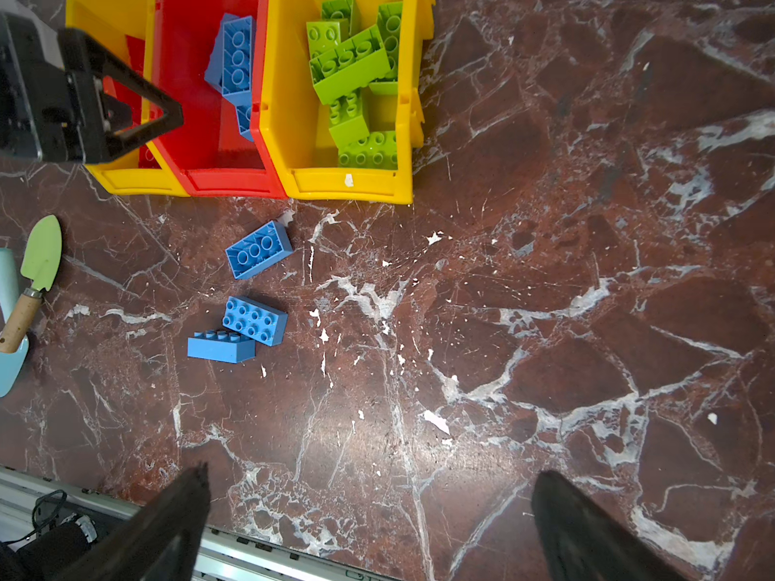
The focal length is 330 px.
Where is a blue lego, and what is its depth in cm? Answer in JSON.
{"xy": [216, 345], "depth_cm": 34.4}
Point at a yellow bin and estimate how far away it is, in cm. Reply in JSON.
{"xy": [295, 117], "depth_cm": 29.4}
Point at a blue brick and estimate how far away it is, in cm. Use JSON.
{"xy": [262, 249], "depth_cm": 33.9}
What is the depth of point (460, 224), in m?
0.297
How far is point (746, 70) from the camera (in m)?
0.233
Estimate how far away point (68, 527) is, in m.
0.430
